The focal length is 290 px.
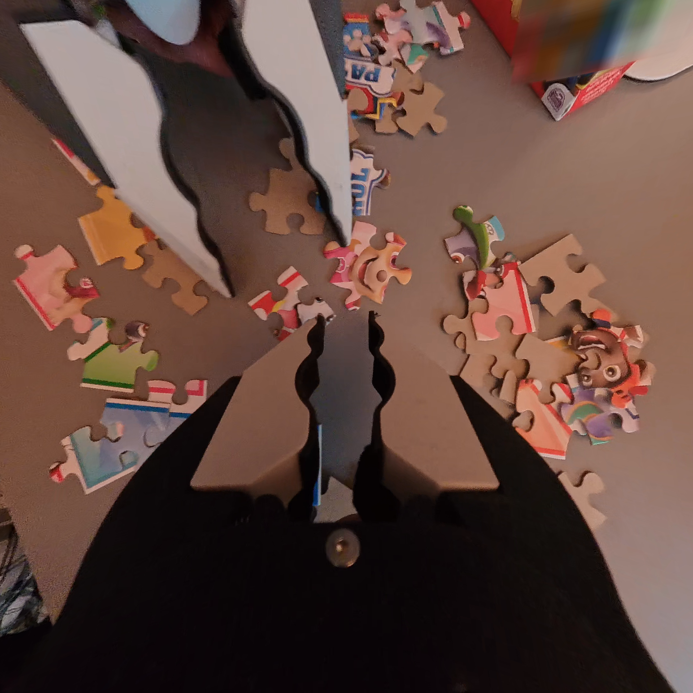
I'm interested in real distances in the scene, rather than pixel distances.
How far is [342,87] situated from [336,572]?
15.0 cm

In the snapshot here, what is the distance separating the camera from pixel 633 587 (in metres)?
0.154

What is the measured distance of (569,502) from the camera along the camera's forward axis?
0.198ft

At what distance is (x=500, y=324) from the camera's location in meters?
0.164

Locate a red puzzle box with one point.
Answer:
(574, 90)

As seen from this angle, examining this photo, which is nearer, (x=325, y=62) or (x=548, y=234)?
(x=325, y=62)

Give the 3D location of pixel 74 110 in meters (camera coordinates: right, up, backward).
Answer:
(-0.084, 0.073, -0.090)

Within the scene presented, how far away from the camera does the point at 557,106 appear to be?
16.6 centimetres

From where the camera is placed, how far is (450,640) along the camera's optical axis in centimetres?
4.0

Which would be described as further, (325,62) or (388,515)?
(388,515)

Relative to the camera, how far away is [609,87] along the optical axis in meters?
0.168

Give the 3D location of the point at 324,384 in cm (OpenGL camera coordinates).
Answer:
(-1.2, -2.1, -16.4)

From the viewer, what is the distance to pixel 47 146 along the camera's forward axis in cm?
17.4

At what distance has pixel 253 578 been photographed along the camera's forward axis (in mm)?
46

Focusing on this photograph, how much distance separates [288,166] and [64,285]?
14.7 centimetres

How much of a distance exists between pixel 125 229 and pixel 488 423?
0.211 meters

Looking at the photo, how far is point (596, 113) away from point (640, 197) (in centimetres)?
5.7
